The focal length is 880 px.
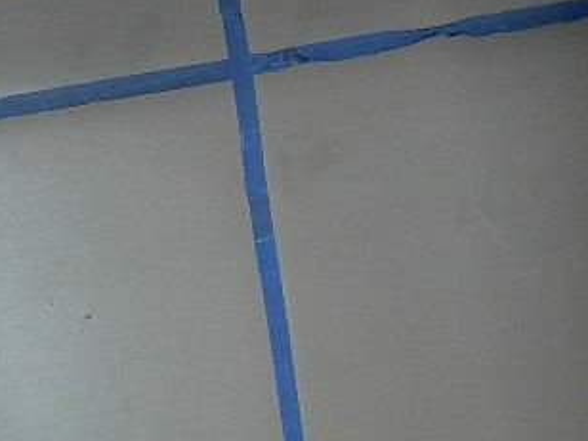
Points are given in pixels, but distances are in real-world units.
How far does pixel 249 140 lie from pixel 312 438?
0.161 metres

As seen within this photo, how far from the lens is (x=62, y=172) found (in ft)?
1.392

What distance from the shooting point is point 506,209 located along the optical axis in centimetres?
45.6

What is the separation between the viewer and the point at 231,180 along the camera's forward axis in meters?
0.436

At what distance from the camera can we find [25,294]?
1.424 ft

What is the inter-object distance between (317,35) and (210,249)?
0.116 metres

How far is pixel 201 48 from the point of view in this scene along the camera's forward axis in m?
0.422

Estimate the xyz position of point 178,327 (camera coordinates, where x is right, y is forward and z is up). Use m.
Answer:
(-0.059, 0.447, -0.055)

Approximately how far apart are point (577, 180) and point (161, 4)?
222 mm

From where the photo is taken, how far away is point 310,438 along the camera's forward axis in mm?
468

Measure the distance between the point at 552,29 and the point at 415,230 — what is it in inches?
4.54

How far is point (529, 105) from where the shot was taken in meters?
0.447

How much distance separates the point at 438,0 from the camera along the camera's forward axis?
432mm

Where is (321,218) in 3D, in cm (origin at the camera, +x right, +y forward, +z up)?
(1.3, 44.5, 0.1)

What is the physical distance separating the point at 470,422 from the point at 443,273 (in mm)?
83

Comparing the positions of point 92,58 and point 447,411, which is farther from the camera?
point 447,411

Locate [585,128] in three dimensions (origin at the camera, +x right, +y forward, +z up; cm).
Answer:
(14.1, 45.3, 4.5)

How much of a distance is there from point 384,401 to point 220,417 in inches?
3.38

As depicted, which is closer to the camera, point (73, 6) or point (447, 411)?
point (73, 6)

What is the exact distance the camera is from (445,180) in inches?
17.70
